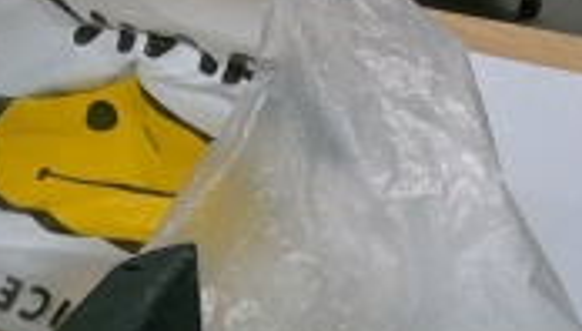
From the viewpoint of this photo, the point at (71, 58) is 24cm away.
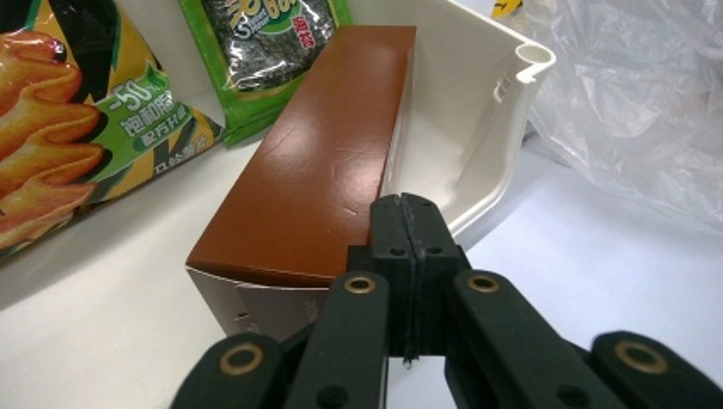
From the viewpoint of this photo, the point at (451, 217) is 20cm away.
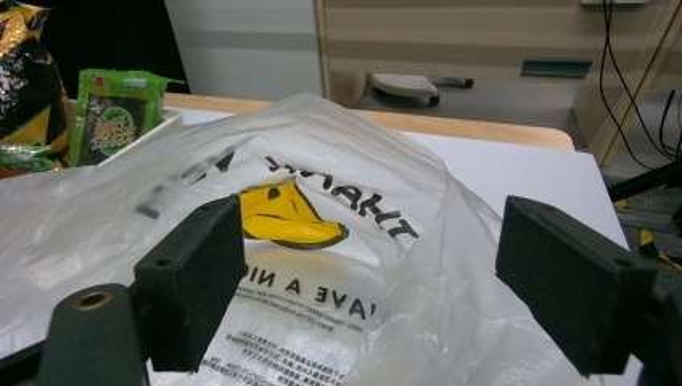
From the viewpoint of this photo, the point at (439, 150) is 42cm away.
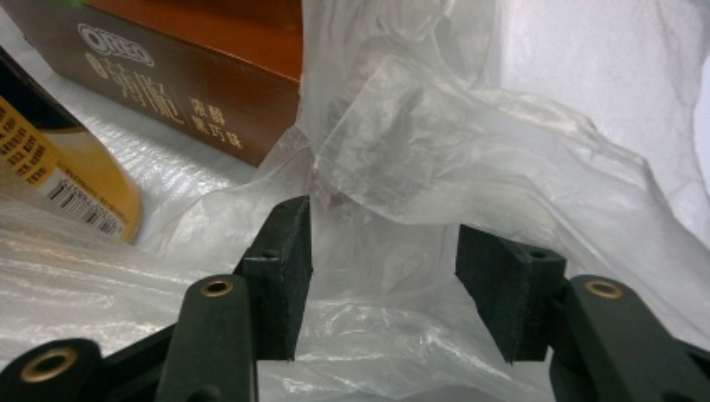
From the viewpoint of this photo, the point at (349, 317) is 10cm away.
